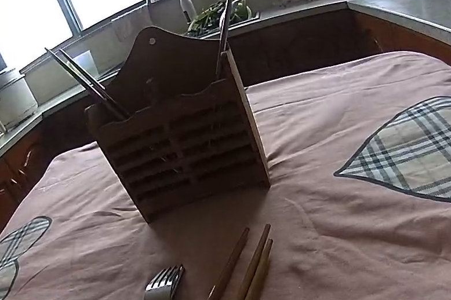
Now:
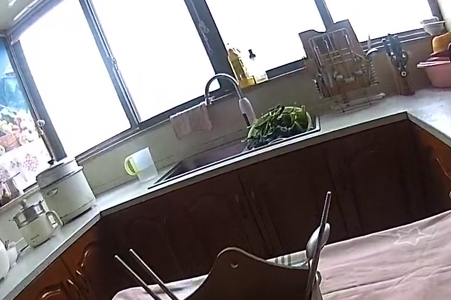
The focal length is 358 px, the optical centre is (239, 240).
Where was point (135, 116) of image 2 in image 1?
[77, 25]
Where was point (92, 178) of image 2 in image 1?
[35, 87]
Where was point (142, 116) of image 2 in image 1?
[84, 24]
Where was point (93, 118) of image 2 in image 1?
[35, 28]
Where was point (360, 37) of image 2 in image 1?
out of view
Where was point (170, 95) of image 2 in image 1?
[112, 2]
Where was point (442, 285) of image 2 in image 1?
[368, 96]
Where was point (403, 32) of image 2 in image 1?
out of view
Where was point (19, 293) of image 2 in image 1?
out of view
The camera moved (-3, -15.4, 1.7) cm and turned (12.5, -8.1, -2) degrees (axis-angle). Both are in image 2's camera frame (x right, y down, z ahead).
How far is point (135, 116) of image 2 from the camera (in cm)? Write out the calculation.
Same point in image 1: (77, 25)
Lens distortion: too large to triangulate
Estimated depth ~ 214.7 cm
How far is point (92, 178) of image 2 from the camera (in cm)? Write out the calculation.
Same point in image 1: (35, 87)
Lens distortion: too large to triangulate
Estimated depth ~ 220.2 cm
